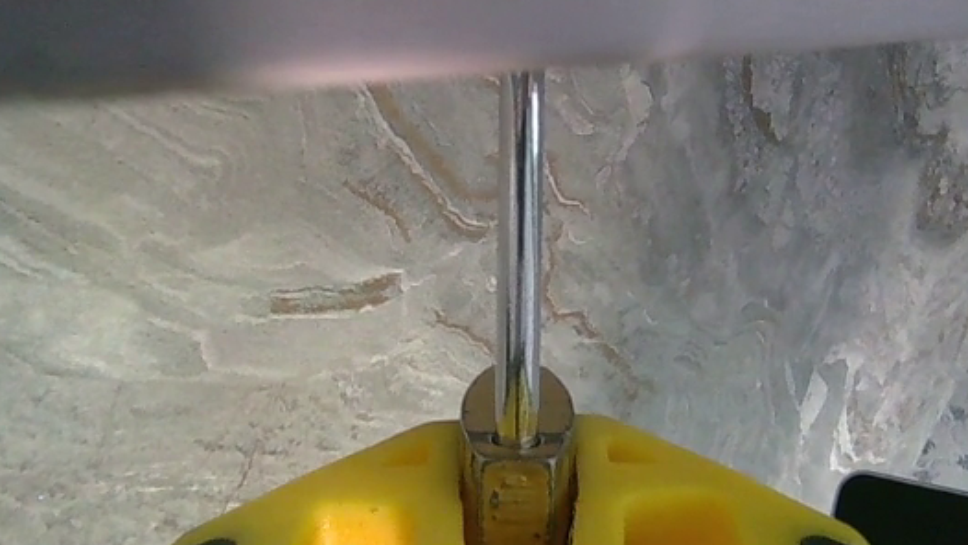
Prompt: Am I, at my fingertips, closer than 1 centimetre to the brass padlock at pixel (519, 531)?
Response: no

